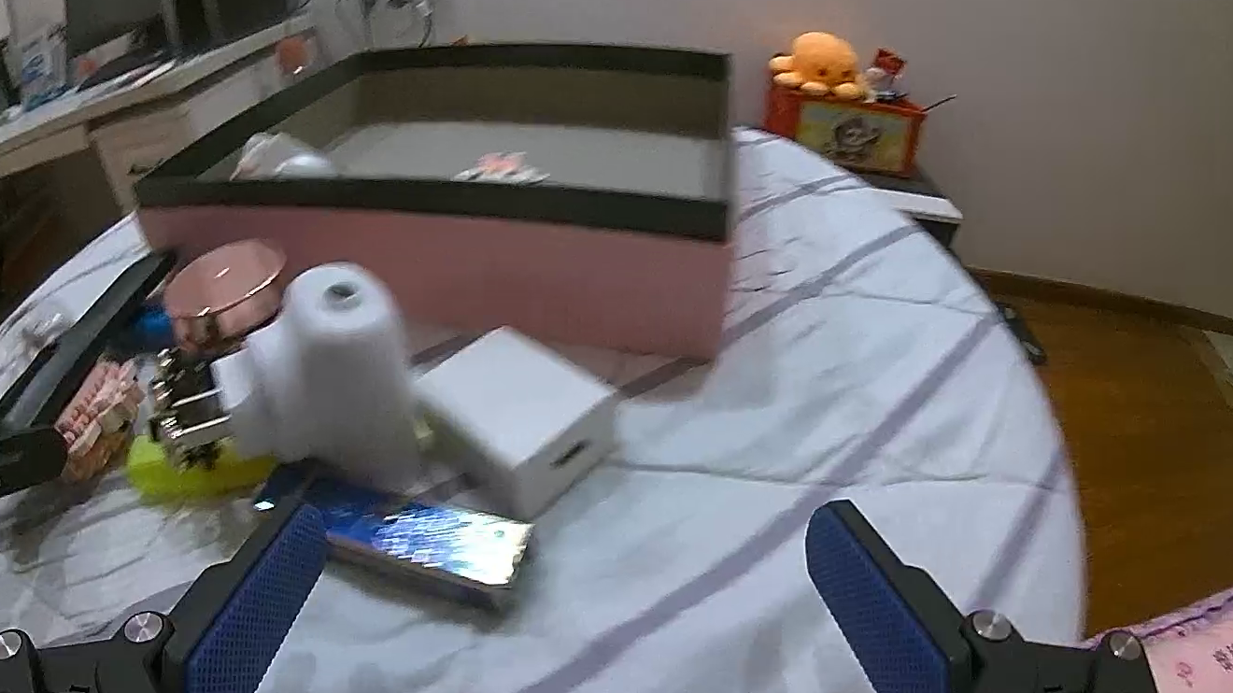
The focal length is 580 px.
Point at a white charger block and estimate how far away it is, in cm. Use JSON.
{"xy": [513, 412], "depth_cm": 15.1}
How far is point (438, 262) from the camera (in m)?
0.195
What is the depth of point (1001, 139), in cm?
110.7
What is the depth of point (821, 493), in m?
0.145
